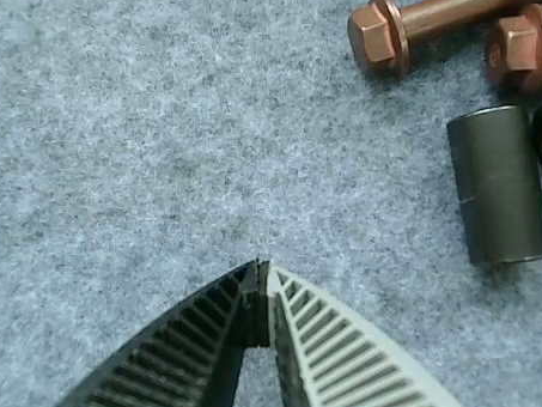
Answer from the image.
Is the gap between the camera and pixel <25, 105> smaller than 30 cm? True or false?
true
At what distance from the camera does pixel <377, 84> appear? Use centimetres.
about 12.4 cm
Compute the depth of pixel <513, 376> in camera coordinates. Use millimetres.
about 124 mm
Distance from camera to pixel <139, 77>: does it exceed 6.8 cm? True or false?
true
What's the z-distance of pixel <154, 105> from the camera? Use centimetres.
about 12.7 cm
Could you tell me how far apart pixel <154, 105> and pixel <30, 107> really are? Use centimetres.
about 2.9 cm
